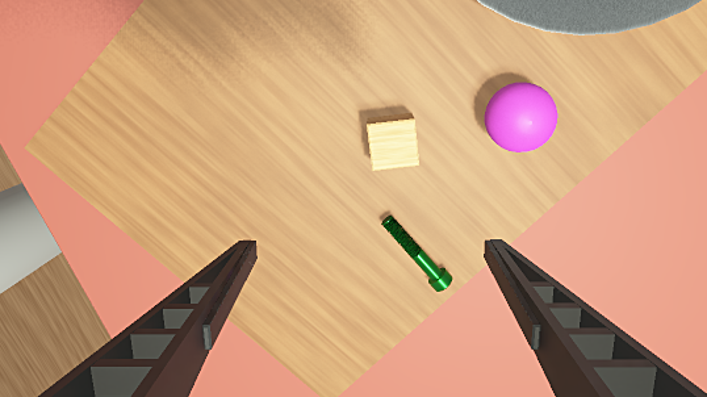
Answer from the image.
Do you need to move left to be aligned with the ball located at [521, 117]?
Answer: no
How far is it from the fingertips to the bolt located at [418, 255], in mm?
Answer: 218 mm, roughly.
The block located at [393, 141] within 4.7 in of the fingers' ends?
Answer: no
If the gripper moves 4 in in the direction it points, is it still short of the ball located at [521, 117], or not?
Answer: yes
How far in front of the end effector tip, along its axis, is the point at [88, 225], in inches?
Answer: Looks like 8.4 in.
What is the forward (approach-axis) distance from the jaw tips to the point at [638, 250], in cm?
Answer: About 20.9 cm.
